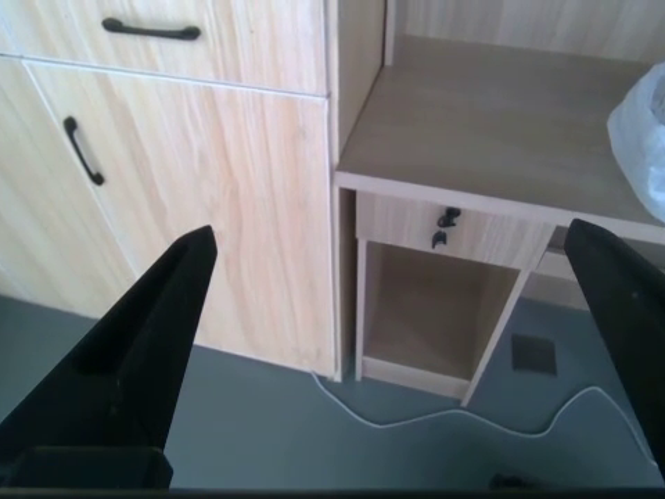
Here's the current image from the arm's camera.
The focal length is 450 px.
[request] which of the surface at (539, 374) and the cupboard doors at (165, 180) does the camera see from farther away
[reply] surface at (539, 374)
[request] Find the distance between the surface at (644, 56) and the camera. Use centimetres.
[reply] 74.5
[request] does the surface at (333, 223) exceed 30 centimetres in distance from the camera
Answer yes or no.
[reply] yes
